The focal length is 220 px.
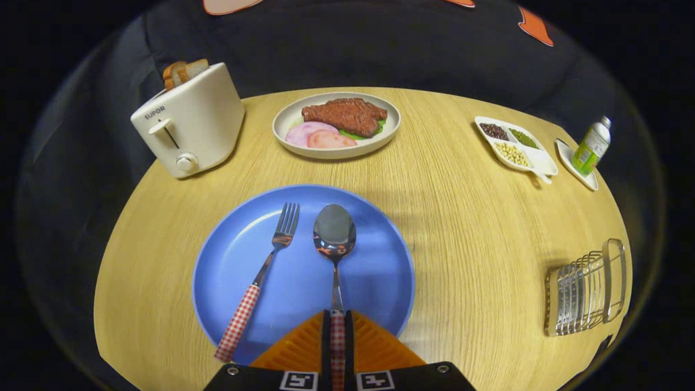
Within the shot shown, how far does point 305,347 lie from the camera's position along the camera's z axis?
83mm

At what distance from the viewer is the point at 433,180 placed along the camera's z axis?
27.2cm

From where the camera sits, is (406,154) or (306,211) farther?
(406,154)

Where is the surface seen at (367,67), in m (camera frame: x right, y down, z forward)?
(0.058, -0.415, 0.525)

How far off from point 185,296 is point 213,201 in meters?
0.15

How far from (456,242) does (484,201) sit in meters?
0.08

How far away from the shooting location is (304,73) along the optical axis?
563mm

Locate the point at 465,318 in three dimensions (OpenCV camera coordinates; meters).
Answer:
(0.112, 0.125, 0.155)

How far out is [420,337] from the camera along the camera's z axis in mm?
149

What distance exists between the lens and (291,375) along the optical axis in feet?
0.17

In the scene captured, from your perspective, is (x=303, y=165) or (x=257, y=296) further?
(x=303, y=165)

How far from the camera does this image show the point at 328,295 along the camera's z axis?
17.7cm

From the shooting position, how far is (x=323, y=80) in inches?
22.75

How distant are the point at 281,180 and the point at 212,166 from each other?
14.1cm

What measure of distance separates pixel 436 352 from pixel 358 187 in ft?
0.73

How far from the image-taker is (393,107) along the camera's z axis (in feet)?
1.14

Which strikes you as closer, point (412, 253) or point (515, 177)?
point (412, 253)

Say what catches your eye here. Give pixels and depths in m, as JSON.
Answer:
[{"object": "wooden table", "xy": [454, 242], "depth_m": 0.211}, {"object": "blue plate", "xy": [237, 256], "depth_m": 0.199}, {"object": "spoon", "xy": [335, 239], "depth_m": 0.185}]
